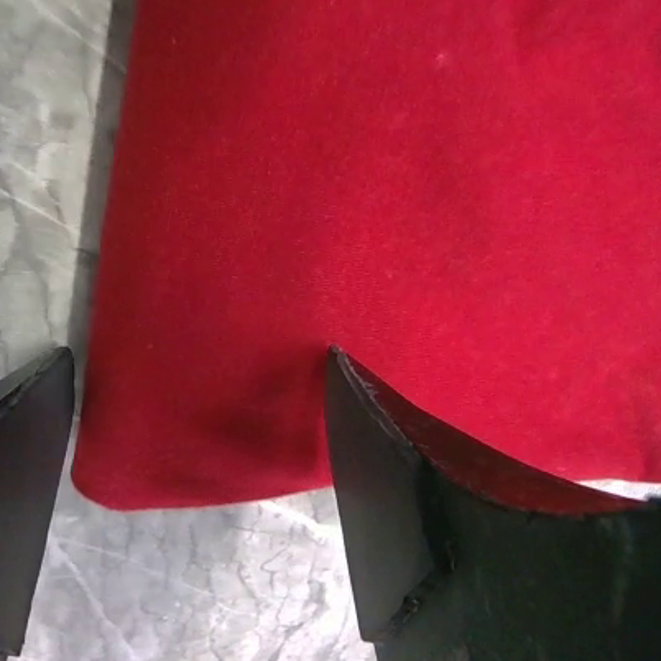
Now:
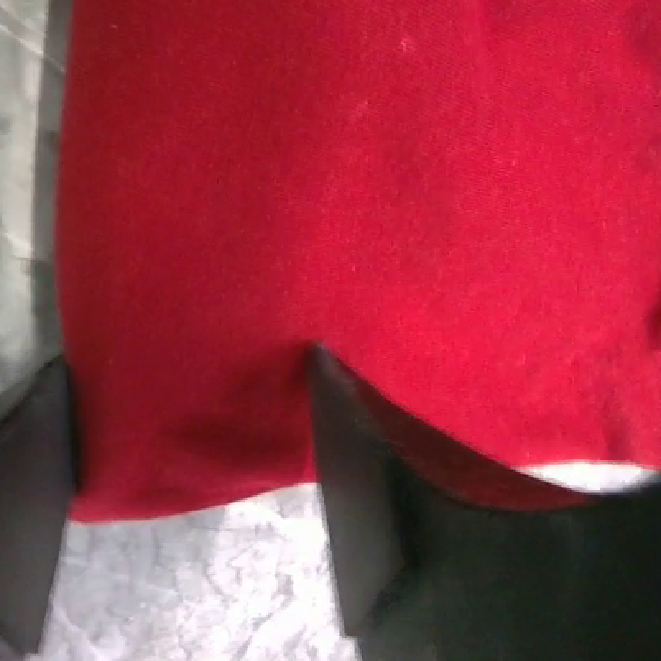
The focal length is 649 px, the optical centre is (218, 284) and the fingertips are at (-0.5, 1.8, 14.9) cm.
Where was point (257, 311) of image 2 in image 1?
[296, 313]
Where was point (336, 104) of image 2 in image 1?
[376, 115]
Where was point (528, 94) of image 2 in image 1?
[559, 108]
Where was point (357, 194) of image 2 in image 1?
[394, 202]
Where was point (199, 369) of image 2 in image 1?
[233, 367]
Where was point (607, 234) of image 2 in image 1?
[639, 247]
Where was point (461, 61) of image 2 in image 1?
[494, 75]
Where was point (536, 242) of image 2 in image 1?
[568, 253]
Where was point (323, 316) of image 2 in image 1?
[359, 321]
